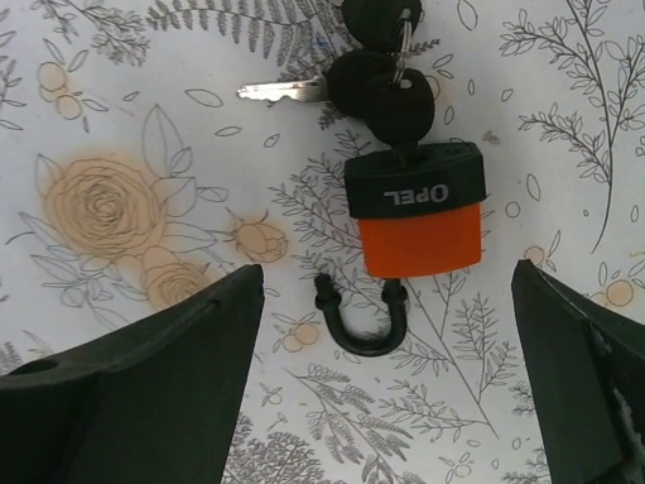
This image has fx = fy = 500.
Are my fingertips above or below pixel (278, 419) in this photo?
above
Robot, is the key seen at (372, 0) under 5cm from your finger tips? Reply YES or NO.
NO
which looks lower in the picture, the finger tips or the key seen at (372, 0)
the finger tips
